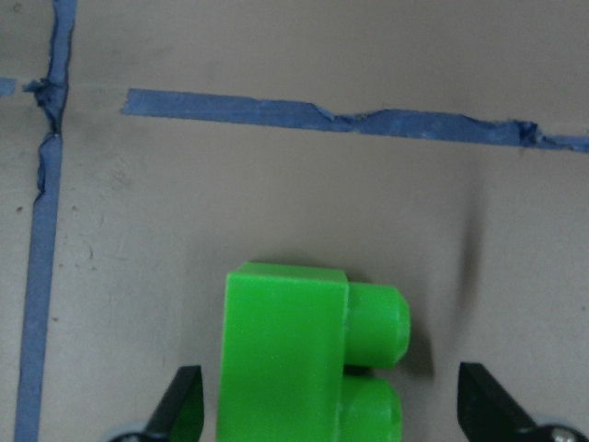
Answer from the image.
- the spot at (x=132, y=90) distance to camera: 16.5 centimetres
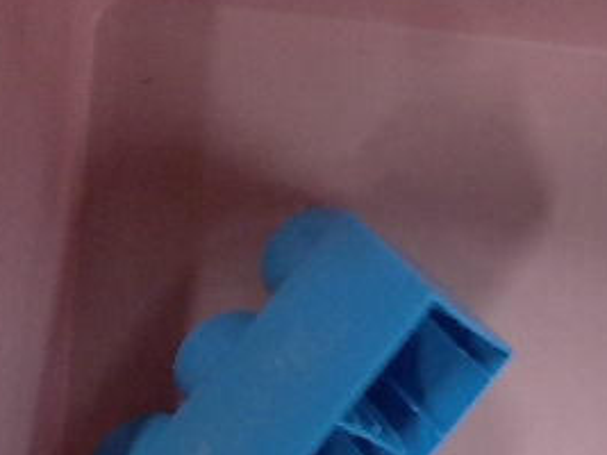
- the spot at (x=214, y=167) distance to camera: 26.5 centimetres
